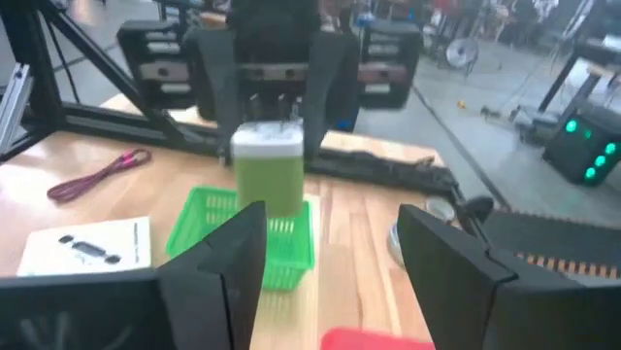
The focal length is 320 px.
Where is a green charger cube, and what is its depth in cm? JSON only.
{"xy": [266, 141], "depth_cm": 14.5}
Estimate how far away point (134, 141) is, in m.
0.550
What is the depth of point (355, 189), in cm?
56.0
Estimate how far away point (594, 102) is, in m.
2.977
